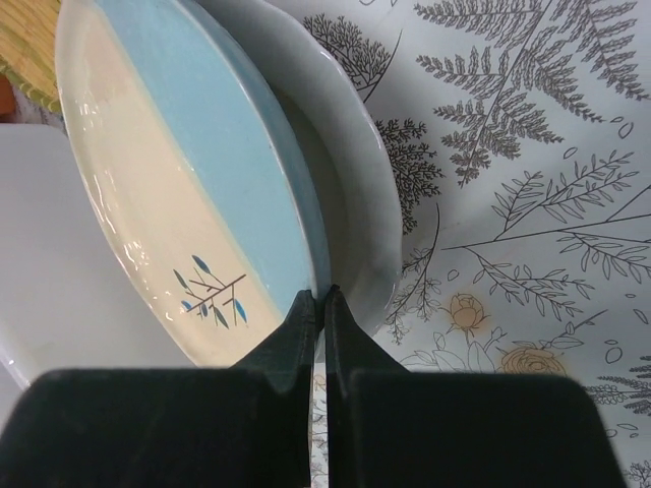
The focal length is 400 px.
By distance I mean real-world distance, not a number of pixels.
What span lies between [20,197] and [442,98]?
0.938 feet

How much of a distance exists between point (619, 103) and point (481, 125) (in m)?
0.043

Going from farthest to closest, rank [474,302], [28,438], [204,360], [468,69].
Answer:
[204,360]
[474,302]
[468,69]
[28,438]

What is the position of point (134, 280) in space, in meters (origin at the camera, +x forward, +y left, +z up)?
(0.251, 0.120, -0.020)

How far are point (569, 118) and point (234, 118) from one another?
0.378 ft

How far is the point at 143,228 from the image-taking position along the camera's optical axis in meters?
0.216

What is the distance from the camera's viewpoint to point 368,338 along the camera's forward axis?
0.317 ft

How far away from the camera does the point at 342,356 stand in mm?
85

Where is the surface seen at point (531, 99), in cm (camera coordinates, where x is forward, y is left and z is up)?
(14.1, -7.3, 5.3)

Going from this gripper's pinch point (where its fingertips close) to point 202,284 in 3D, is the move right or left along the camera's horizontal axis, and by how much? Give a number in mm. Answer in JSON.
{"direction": "left", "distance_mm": 60}

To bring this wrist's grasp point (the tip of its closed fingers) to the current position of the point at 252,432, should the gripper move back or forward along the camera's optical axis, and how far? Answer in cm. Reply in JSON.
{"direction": "back", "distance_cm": 11.4}

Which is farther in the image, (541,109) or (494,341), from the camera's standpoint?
(494,341)

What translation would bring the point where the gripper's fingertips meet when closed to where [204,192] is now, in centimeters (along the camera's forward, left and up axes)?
(1.8, 4.9, 4.3)

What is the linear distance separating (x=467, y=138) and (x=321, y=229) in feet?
0.243

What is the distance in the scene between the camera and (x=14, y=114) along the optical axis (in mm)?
374

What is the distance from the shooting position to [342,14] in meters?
0.166

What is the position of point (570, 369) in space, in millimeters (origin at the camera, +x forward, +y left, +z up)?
(174, -107, -53)

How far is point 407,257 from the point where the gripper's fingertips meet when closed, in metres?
0.065

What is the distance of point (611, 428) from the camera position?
0.570ft

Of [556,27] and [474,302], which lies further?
[474,302]

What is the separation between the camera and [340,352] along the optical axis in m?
0.087

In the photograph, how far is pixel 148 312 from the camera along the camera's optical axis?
0.273m

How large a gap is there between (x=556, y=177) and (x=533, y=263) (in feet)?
0.122

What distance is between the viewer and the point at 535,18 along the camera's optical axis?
0.430 ft

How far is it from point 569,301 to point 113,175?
0.228 meters

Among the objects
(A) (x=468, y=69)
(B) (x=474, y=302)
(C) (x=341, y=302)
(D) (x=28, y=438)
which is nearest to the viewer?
(D) (x=28, y=438)
